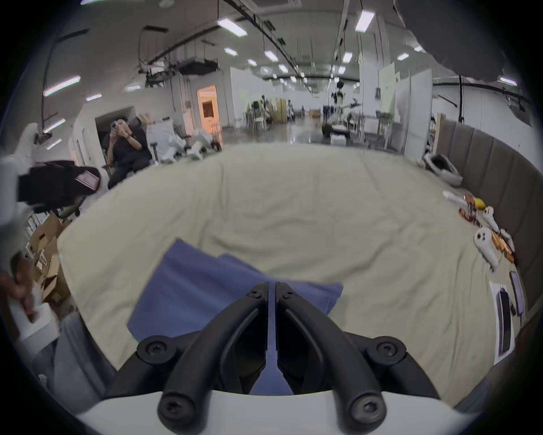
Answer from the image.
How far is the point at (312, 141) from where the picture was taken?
Maybe 3.42 m.

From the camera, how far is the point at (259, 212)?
Its depth is about 0.34 m.

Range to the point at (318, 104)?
Approximately 5.33 m.

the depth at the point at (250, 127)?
That's 5.54 m.

